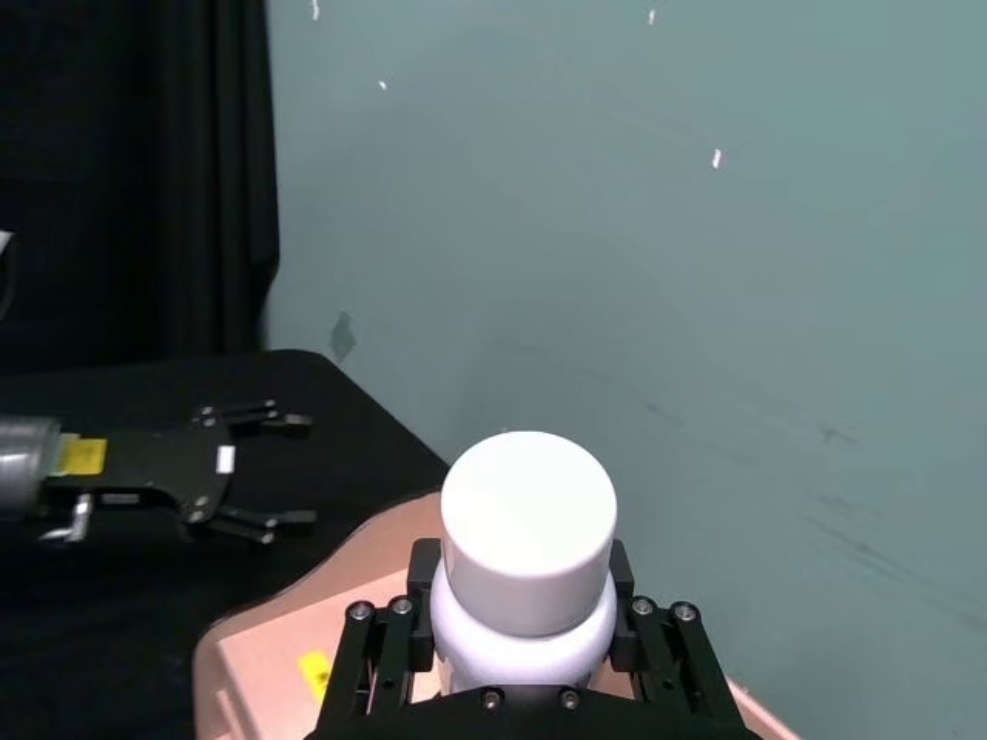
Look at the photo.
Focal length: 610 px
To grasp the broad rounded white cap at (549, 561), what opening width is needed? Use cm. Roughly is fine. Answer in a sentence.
A gripper closing on the broad rounded white cap at (549, 561) needs an opening of about 3 cm.
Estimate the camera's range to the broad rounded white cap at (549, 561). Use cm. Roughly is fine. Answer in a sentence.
Measured from the camera, the broad rounded white cap at (549, 561) is 11 cm away.
